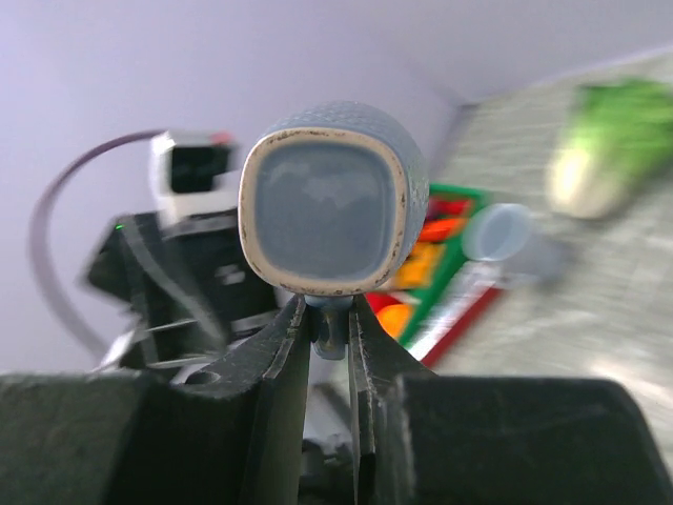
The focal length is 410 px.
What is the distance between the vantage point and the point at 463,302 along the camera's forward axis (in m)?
0.622

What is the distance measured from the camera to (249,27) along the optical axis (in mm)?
766

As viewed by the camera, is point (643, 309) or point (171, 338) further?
point (643, 309)

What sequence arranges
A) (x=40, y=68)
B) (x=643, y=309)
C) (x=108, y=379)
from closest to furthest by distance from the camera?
(x=108, y=379)
(x=643, y=309)
(x=40, y=68)

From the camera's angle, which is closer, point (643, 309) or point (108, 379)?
point (108, 379)

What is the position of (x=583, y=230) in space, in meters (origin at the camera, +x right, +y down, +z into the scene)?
(0.324, -0.026, 0.557)

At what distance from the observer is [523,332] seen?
559 mm

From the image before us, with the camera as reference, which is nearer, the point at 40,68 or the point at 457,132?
the point at 40,68

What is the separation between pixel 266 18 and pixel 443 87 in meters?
0.410

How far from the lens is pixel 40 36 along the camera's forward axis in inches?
25.83

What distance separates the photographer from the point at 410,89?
90.5 cm

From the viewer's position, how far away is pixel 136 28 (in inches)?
27.56

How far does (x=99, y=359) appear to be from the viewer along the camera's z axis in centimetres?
75.8

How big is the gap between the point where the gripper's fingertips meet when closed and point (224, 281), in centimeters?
17.0

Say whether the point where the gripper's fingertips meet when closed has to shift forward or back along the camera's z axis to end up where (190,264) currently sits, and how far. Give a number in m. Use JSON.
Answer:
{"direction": "forward", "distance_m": 0.137}

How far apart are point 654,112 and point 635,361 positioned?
0.276 metres

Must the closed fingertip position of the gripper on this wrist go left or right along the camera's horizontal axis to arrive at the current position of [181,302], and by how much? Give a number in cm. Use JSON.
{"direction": "left", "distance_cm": 10.0}

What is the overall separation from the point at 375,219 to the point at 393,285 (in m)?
0.710

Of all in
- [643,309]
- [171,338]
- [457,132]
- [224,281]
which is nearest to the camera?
[171,338]

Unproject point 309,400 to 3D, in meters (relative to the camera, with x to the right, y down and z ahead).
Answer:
(-0.078, 0.338, 0.929)

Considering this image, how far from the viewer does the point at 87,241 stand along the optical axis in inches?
28.47

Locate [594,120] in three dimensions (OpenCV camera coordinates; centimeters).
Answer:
(30.7, -15.9, 50.2)

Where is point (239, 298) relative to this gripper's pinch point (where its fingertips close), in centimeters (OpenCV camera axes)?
(-7.2, 1.7, 15.4)

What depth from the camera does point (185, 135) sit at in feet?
0.980

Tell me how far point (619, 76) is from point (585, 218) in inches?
10.02

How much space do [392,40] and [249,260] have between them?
89.6 centimetres
